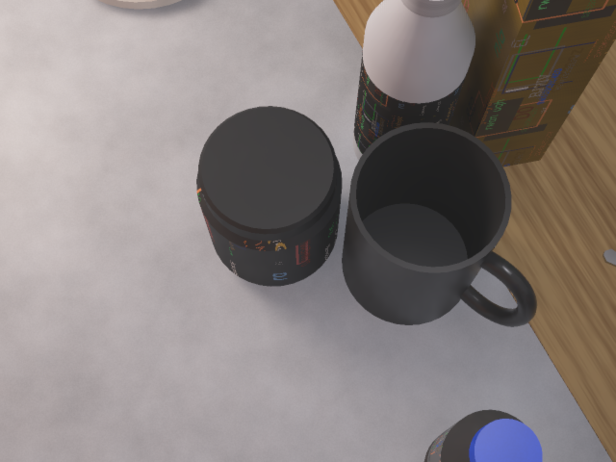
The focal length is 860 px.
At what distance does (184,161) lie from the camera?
1.787 feet

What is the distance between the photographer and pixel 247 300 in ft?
1.688

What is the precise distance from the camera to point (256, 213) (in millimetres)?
432

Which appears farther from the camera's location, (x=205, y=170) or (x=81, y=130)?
(x=81, y=130)

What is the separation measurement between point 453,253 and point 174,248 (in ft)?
0.558

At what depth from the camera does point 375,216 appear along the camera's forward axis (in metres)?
0.528

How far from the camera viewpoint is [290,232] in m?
0.434

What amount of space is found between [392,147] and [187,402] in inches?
7.42

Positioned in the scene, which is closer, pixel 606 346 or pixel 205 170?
pixel 205 170

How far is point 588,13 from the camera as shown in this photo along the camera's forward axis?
38.1cm

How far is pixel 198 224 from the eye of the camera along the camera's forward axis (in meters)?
0.530

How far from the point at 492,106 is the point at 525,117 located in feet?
0.106

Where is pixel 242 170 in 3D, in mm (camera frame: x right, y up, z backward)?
(-34, 31, -440)

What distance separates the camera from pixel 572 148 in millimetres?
546

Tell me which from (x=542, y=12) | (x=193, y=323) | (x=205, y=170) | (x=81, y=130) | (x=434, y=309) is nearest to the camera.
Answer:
(x=542, y=12)

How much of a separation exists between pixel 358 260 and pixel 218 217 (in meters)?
0.077

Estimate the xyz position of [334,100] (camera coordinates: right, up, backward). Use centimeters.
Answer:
(1.7, 8.5, -55.9)
